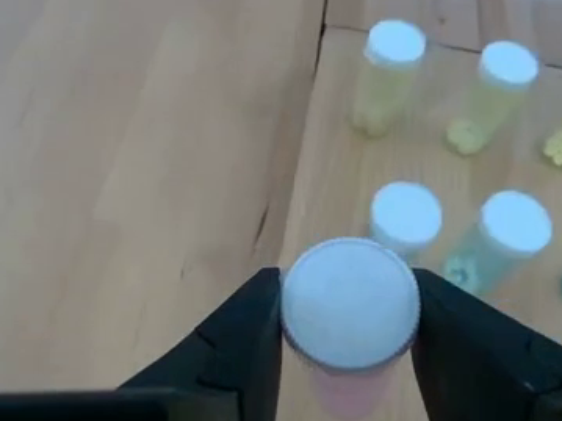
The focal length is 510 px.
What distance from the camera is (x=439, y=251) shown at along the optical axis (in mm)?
250

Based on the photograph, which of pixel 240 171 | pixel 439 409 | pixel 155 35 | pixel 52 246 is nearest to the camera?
pixel 439 409

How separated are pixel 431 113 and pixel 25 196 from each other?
0.24m

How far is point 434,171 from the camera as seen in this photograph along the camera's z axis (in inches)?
10.79

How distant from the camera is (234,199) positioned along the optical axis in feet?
1.02

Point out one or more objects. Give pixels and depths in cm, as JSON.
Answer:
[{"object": "medicine bottles", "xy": [351, 299], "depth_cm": 9.6}]

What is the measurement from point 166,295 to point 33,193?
4.11 inches

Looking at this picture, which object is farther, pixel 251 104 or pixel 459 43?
pixel 459 43

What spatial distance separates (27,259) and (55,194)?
1.66 inches

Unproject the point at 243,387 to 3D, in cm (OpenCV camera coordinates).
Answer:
(-0.5, 2.2, 6.3)

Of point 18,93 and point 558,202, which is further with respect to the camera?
point 18,93

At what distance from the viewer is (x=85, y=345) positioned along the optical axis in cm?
26.4

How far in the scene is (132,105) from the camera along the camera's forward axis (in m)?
0.34

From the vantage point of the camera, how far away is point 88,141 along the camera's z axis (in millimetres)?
324

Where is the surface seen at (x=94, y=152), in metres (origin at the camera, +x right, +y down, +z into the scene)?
(-0.116, -0.036, 0.321)

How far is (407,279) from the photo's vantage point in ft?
0.32

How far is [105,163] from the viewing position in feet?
1.04

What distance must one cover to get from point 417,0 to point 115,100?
10.03 inches
